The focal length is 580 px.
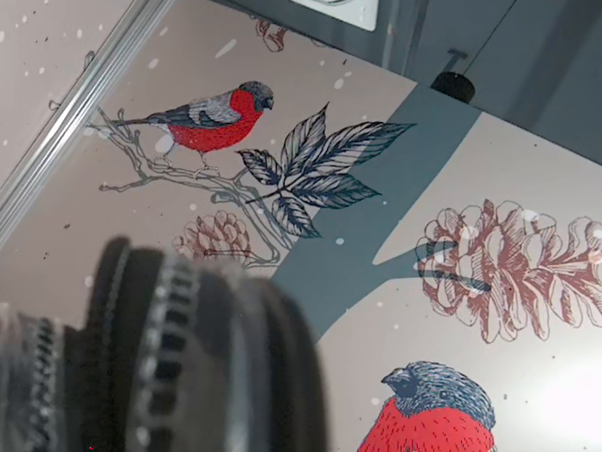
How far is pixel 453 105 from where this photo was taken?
0.880 metres

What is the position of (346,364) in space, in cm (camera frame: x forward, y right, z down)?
(76.9, 5.0, 16.2)

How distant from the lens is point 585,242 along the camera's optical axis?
814 mm

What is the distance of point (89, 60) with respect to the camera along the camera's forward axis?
0.931 metres

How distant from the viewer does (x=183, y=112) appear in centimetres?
90.9

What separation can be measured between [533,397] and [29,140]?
0.747 meters

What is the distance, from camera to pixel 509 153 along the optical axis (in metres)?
0.853

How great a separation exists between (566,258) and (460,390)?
0.602 ft

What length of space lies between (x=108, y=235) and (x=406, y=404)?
0.450m

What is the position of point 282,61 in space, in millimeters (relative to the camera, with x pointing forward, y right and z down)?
(923, -38, -219)

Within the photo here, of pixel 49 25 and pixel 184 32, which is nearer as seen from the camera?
pixel 49 25

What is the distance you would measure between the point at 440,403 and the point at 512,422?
7.1cm

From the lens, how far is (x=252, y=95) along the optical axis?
90.9 centimetres

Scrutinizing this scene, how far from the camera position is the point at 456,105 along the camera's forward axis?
0.880 metres

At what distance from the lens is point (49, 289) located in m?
0.817

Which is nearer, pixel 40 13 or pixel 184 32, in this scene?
pixel 40 13

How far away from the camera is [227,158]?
876mm

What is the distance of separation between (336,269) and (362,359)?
0.113 meters

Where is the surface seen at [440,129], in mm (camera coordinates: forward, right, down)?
(869, 158, -108)

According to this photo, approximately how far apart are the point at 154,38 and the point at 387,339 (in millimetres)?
564
